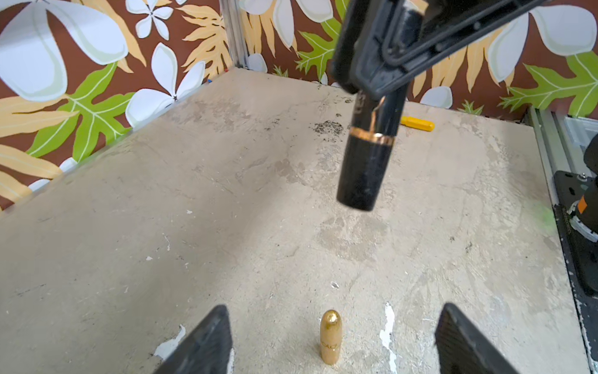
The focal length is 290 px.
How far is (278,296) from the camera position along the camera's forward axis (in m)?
0.342

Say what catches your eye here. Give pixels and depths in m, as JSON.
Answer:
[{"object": "lipstick tube", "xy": [364, 169], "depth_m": 0.118}]

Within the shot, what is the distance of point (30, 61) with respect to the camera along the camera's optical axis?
46.8 cm

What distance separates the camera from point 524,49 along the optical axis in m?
0.491

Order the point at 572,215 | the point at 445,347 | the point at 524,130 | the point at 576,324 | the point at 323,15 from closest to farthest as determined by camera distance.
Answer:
1. the point at 445,347
2. the point at 576,324
3. the point at 572,215
4. the point at 524,130
5. the point at 323,15

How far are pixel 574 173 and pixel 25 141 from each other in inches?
33.57

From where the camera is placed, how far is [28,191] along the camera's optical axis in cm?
52.2

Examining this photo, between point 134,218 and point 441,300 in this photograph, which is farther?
point 134,218

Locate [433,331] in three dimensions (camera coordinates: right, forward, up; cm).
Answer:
(13.8, 29.7, -13.6)

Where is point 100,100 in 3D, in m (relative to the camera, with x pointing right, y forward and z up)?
(-0.351, 0.568, 0.149)

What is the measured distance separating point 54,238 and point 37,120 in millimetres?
194

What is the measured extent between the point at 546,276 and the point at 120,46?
745 millimetres

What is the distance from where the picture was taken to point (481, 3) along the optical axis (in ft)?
0.318

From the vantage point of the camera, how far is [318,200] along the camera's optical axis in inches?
17.04

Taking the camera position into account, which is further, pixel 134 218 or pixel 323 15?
pixel 323 15

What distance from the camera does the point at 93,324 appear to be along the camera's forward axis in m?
0.345

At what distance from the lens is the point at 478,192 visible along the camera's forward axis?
0.414 metres
